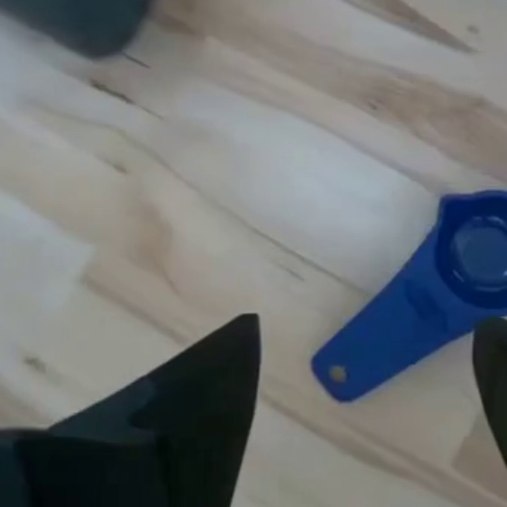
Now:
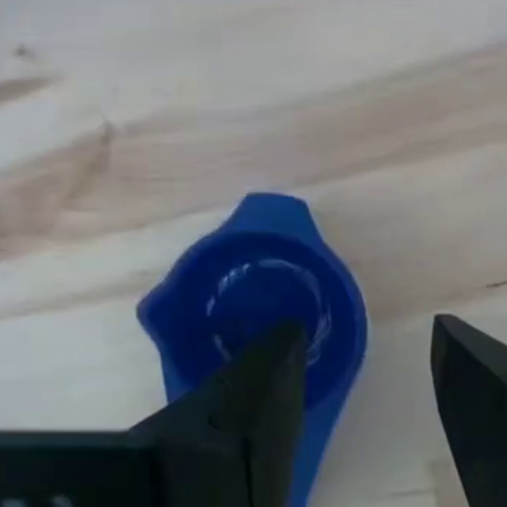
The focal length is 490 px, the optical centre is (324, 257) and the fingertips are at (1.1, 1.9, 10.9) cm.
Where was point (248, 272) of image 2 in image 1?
[500, 224]
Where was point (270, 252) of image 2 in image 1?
out of view
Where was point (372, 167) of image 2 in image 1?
out of view
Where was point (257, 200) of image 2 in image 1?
out of view
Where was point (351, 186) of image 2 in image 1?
out of view
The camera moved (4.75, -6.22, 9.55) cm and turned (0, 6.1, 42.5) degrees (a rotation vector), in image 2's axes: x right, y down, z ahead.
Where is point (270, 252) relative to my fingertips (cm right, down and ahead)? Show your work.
Same point in image 1: out of view, so can't triangulate
Depth ≈ 11.9 cm
Right of the camera = (x - centre x) × depth / focal length = (270 - 324) × 11.9 / 490 = -1.3 cm
Down from the camera = (y - centre y) × depth / focal length = (252 - 257) × 11.9 / 490 = -0.1 cm
Offset = (right, down, depth) - fingertips = (-1.3, -0.1, 11.9) - (1.1, 1.9, 10.9) = (-2.4, -2.0, 1.0) cm
Between the fingers? no
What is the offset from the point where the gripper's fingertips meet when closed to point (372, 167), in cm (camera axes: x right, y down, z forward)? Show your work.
Same point in image 1: out of view, so can't triangulate
Depth ≈ 14.6 cm
Right of the camera = (x - centre x) × depth / focal length = (372 - 324) × 14.6 / 490 = 1.4 cm
Down from the camera = (y - centre y) × depth / focal length = (167 - 257) × 14.6 / 490 = -2.7 cm
Offset = (right, down, depth) - fingertips = (1.4, -2.7, 14.6) - (1.1, 1.9, 10.9) = (0.3, -4.6, 3.7) cm
Between the fingers? no
